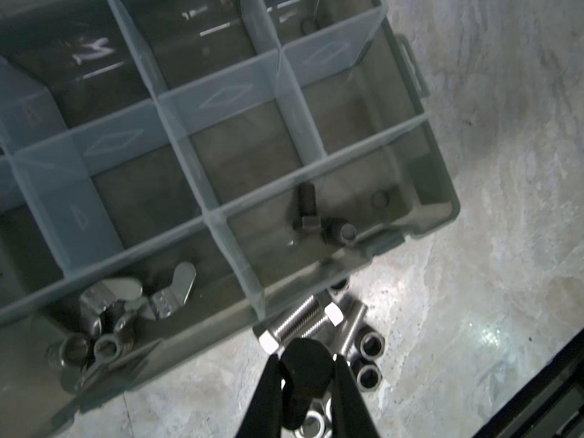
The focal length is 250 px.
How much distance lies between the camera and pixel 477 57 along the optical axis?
8.42 inches

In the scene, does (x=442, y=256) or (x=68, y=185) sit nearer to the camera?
(x=68, y=185)

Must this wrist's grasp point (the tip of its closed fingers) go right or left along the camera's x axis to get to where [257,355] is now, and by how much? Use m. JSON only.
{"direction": "left", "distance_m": 0.030}

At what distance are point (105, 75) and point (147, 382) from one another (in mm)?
193

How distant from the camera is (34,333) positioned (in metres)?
0.169

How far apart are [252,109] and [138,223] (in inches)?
4.52

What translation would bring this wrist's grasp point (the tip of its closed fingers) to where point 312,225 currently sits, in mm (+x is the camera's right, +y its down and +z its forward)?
(11, -49, 80)

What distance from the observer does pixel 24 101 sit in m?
0.153

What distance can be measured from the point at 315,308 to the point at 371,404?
0.096 metres

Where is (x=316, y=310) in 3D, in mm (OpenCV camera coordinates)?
(19, 64, 182)

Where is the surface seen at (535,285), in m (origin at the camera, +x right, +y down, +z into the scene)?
(0.225, 0.057, 0.215)

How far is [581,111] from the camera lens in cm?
22.2

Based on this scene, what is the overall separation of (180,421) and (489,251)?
0.285 metres

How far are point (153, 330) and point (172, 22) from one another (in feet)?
0.692

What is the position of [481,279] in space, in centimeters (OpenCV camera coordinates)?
(16.9, 5.0, 21.0)

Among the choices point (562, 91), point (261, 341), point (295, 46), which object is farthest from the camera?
point (562, 91)

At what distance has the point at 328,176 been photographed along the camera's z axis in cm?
19.8

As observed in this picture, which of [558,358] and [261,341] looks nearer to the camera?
[261,341]

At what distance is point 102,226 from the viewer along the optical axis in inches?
6.68

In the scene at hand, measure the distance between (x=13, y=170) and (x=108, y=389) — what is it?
0.116 metres

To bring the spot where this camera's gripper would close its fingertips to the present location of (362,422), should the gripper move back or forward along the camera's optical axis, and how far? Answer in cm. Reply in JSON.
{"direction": "back", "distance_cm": 3.4}

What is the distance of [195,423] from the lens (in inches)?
7.34

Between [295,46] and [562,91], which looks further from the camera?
[562,91]

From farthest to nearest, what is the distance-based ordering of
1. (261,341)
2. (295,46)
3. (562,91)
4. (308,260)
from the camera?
1. (562,91)
2. (308,260)
3. (261,341)
4. (295,46)

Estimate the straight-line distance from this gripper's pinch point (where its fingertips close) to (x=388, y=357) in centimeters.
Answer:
14.4

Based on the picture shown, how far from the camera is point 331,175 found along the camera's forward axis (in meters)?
0.198

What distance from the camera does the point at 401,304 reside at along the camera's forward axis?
20.3 cm
